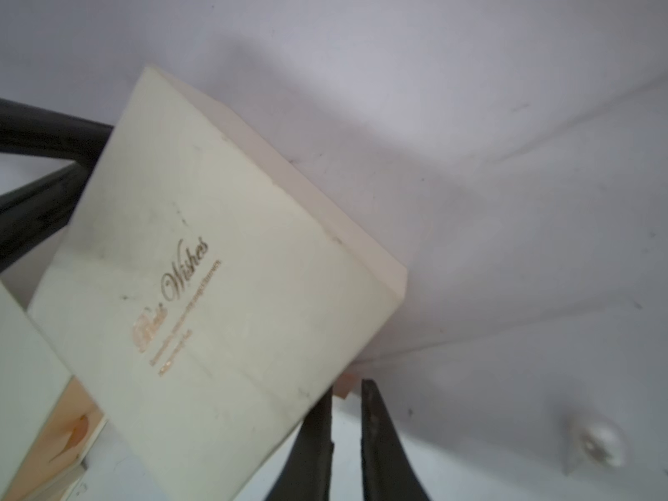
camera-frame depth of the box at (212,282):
0.080 m
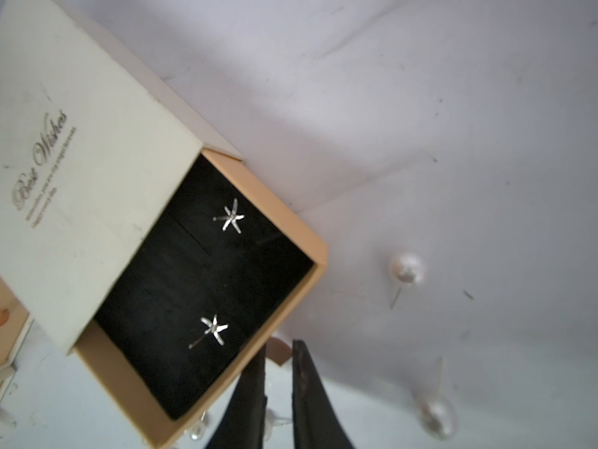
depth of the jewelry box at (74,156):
0.080 m
